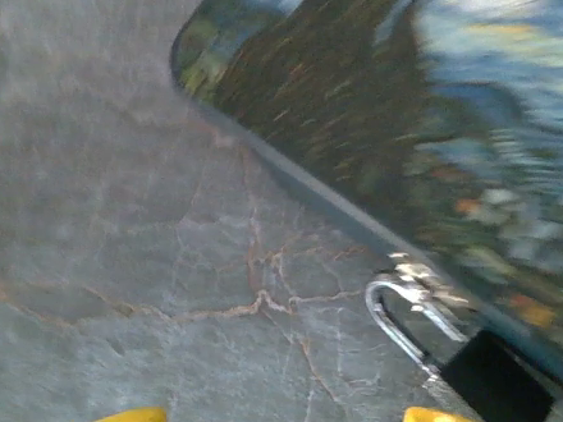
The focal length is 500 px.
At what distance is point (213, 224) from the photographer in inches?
7.75

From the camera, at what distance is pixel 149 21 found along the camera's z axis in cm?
23.6

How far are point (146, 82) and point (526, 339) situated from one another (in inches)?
7.49

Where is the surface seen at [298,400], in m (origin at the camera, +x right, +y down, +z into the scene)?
(0.006, 0.065, 0.168)

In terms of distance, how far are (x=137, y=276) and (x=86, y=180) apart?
0.173 feet

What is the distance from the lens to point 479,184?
9.8 centimetres

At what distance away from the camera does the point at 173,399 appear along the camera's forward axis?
0.594ft

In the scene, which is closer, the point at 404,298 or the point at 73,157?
the point at 404,298

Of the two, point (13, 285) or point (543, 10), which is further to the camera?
point (13, 285)

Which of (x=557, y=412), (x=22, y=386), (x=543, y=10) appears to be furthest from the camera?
(x=22, y=386)

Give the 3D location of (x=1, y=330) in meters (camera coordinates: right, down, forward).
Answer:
(-0.121, 0.052, 0.212)

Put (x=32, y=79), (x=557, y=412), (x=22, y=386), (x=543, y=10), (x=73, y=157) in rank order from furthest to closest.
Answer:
(x=32, y=79) > (x=73, y=157) > (x=22, y=386) > (x=557, y=412) > (x=543, y=10)

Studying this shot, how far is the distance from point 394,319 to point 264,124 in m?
0.09

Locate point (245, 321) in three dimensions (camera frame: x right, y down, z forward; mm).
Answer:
(-13, 41, 182)

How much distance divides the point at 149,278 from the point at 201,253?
2.4cm

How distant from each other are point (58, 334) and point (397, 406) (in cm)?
13.8

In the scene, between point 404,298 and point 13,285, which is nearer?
point 404,298

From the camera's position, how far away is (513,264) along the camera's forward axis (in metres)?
0.09

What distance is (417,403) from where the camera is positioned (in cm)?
15.7

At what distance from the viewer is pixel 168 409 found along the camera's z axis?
181mm

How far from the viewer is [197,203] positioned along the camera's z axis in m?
0.20

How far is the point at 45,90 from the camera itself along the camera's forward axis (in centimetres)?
24.3

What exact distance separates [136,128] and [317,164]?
135mm
